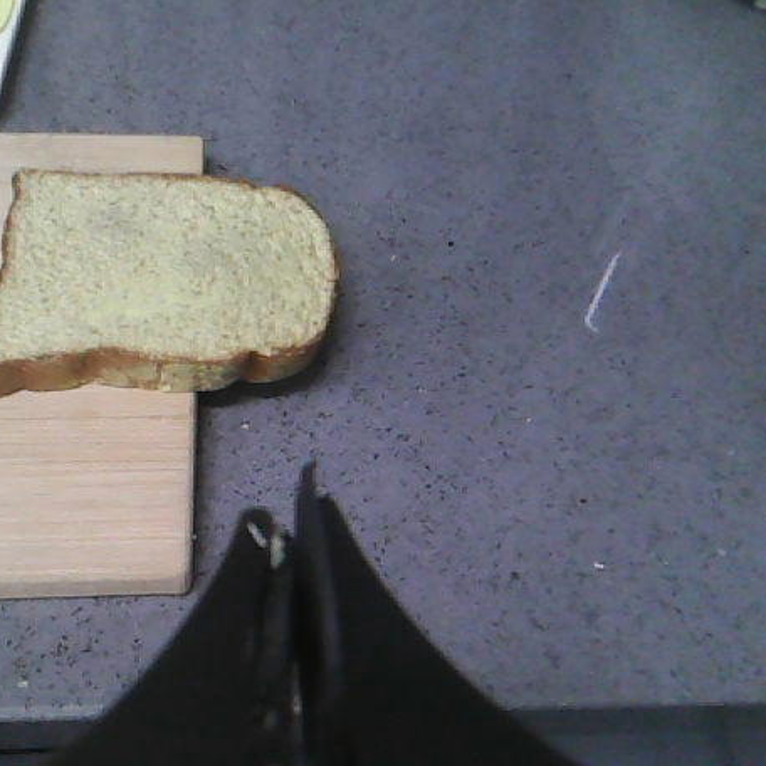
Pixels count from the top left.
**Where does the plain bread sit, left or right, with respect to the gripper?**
left

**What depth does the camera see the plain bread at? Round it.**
about 0.34 m

